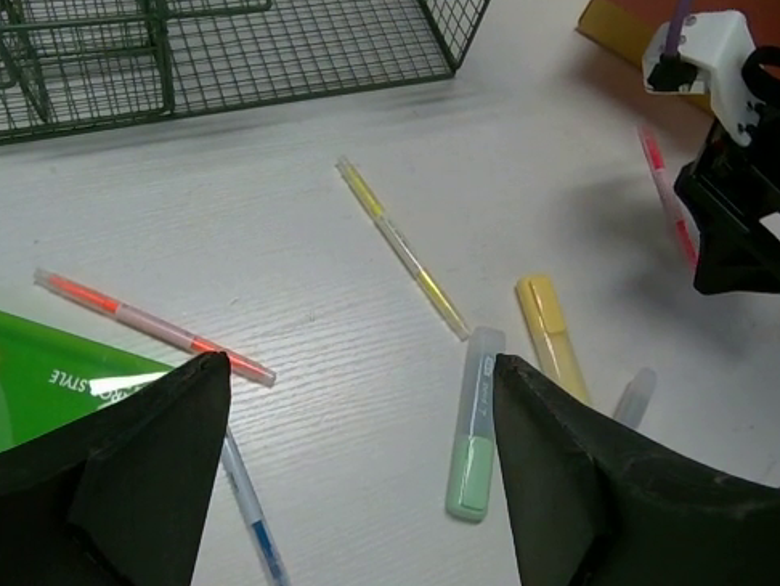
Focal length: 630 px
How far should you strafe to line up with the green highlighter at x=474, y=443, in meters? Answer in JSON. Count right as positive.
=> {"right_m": 0.06}
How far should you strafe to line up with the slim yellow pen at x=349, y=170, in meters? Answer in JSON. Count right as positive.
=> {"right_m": -0.02}
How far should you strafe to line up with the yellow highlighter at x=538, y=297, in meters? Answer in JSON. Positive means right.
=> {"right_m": 0.11}
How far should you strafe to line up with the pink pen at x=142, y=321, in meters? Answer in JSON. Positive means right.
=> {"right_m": -0.14}
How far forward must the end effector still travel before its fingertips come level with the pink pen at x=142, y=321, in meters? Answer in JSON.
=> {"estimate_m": 0.14}
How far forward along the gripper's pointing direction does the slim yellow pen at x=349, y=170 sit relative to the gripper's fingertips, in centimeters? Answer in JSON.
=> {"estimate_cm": 27}
